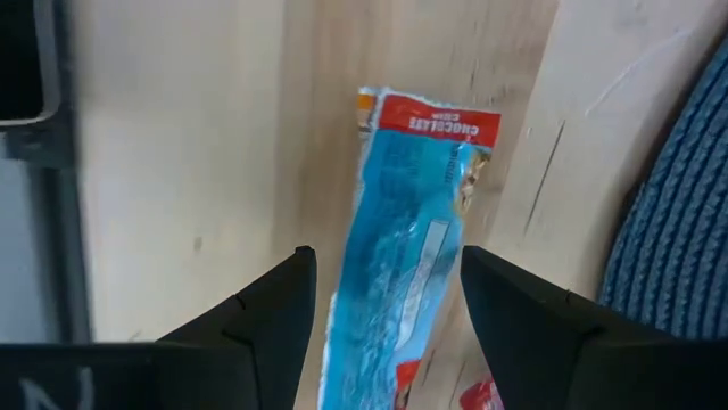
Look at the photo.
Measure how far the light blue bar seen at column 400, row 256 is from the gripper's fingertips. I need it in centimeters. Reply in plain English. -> Around 1.1 centimeters to the light blue bar seen at column 400, row 256.
